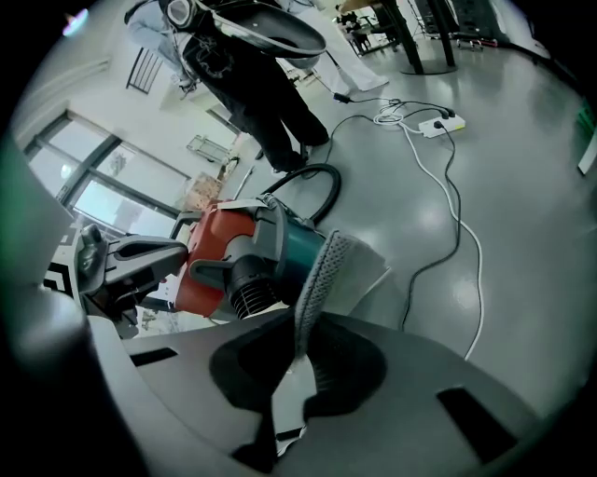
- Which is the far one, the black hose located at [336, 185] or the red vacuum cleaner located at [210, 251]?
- The black hose.
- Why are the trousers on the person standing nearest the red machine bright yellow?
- Those trousers aren't bright yellow; they are black.
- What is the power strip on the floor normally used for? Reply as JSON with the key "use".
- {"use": "supplying electricity to several plugged-in devices"}
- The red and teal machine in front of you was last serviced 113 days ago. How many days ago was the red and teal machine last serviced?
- It was last serviced 113 days ago.
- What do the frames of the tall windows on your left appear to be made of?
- Probably metal
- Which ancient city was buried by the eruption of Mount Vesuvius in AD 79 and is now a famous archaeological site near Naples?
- Pompeii was buried by the eruption of Mount Vesuvius in AD 79.
